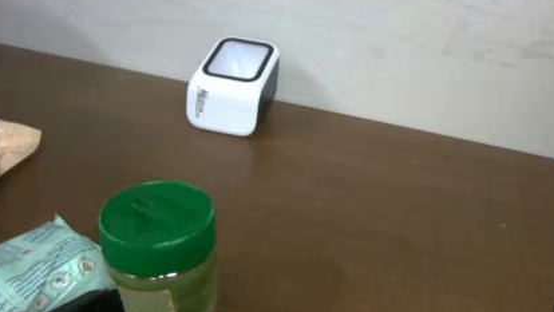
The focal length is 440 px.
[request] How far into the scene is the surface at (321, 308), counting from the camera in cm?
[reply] About 31.9 centimeters.
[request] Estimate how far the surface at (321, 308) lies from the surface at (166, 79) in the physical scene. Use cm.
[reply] roughly 49.3 centimeters
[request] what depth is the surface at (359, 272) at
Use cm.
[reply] About 35.4 centimeters.
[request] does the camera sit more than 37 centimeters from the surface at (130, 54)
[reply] Yes
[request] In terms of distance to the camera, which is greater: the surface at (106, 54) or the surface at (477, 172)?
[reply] The surface at (106, 54) sits farther back.
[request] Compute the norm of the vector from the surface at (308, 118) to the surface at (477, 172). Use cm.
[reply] Roughly 23.8 centimeters in a straight line.
